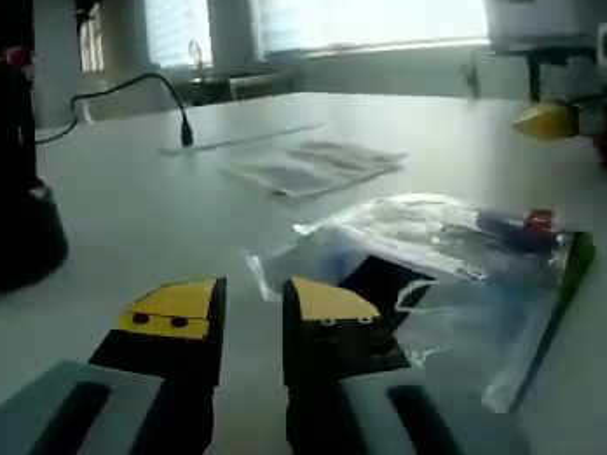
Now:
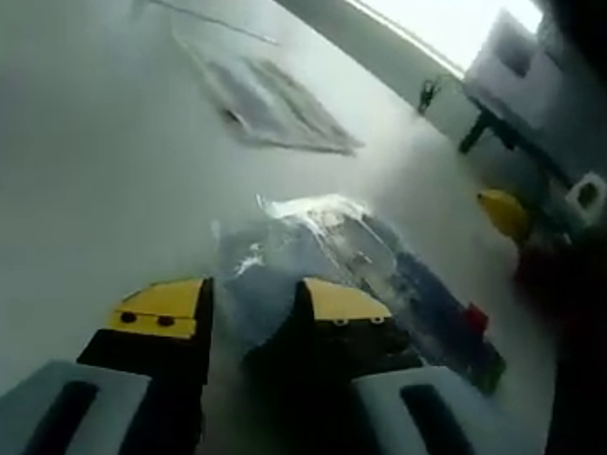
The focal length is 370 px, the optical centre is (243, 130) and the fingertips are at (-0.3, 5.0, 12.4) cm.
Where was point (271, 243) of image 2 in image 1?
[305, 253]
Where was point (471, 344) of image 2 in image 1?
[542, 243]
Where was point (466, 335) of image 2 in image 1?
[532, 240]
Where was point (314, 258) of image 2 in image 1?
[355, 245]
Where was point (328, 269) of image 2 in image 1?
[370, 247]
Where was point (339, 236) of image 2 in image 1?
[380, 224]
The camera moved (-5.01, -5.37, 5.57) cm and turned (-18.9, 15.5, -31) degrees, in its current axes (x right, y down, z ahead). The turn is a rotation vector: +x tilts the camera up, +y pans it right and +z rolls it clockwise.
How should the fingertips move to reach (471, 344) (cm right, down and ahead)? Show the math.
Same point in image 1: (542, 243)
Lens distortion: large, but it has little effect on this depth
With the camera's turn undone = (542, 243) rotated by (18.9, -15.5, 31) degrees = (342, 201)
Shift in y = 201 − 344 = -143 px
Pixels from centre = 201 − 130 = 71 px
Depth = (focal length × move down − pixels from centre × move ahead) ÷ shift = (370 × (-5.37) − 71 × 5.57) ÷ (-143) = (-1986.9 − 395.47) ÷ (-143) = -2382.37 ÷ (-143) = 16.7 cm
Right of the camera ≈ 14.1 cm
Down from the camera ≈ 13.2 cm
From the fingertips = (right, down, depth) − fingertips = (14.1, 13.2, 16.7) − (-0.3, 5.0, 12.4) = (14.4, 8.2, 4.3) cm
Between the fingers? no
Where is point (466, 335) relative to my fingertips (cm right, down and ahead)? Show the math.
Same point in image 1: (532, 240)
Lens distortion: large, but it has little effect on this depth
With the camera's turn undone = (532, 240) rotated by (18.9, -15.5, 31) degrees = (338, 196)
Shift in y = 196 − 335 = -139 px
Pixels from centre = 196 − 130 = 66 px
Depth = (focal length × move down − pixels from centre × move ahead) ÷ shift = (370 × (-5.37) − 66 × 5.57) ÷ (-139) = (-1986.9 − 367.62) ÷ (-139) = -2354.52 ÷ (-139) = 16.9 cm
Right of the camera ≈ 13.6 cm
Down from the camera ≈ 12.5 cm
From the fingertips = (right, down, depth) − fingertips = (13.6, 12.5, 16.9) − (-0.3, 5.0, 12.4) = (13.9, 7.5, 4.5) cm
Between the fingers? no
